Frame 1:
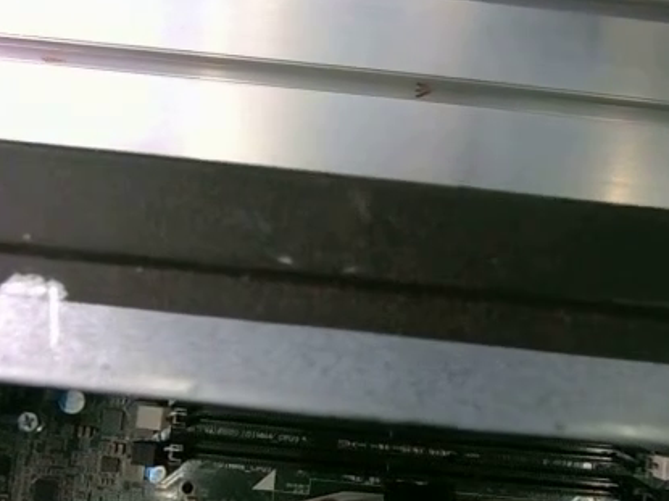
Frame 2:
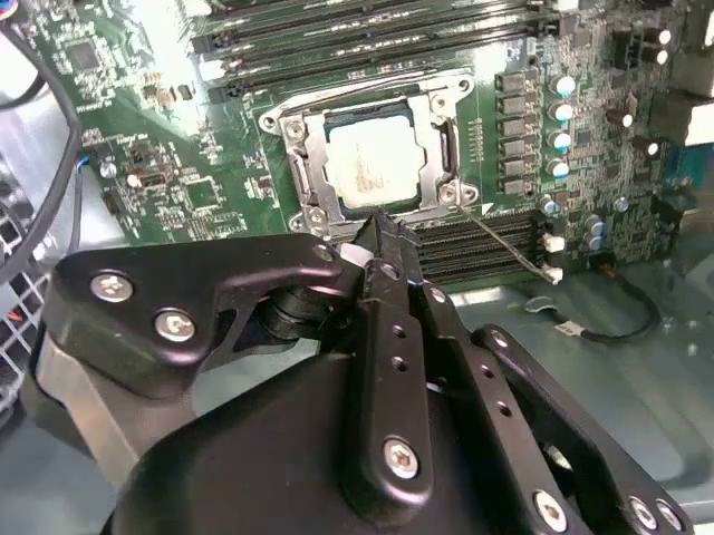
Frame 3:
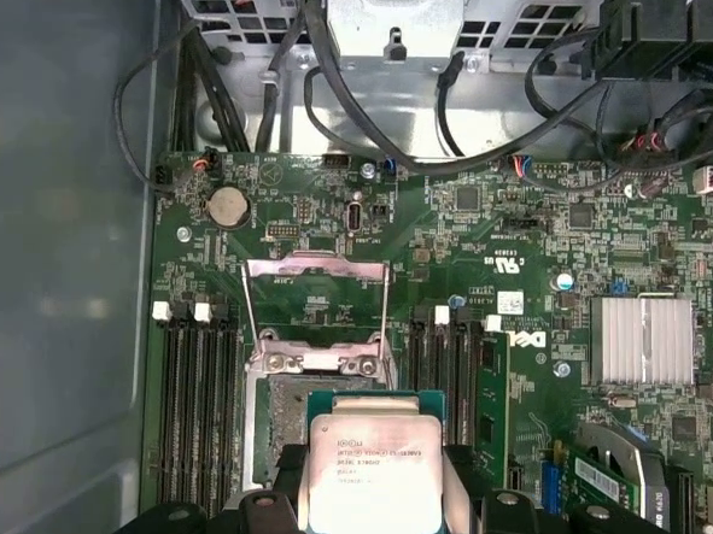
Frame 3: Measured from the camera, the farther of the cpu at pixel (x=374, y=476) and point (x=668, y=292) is point (x=668, y=292).
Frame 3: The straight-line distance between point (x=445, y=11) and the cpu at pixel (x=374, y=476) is 16.1cm.
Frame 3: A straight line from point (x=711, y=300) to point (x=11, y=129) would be 30.9cm long.
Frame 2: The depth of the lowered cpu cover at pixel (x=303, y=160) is 21.8cm.
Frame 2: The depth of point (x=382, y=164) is 21.8cm.
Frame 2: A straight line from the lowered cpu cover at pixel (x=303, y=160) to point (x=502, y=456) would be 17.6cm long.
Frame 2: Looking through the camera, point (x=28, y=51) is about 19.0cm away.
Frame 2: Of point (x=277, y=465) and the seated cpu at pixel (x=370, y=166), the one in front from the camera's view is point (x=277, y=465).
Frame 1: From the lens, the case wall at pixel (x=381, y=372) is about 4.9cm away.
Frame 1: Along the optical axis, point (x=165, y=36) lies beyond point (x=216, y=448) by 4.1cm.
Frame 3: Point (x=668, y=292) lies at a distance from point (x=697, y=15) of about 12.8cm.
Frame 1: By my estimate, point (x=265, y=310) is 5.0cm from the camera.
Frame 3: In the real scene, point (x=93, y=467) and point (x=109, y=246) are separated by 9.5cm, point to point.
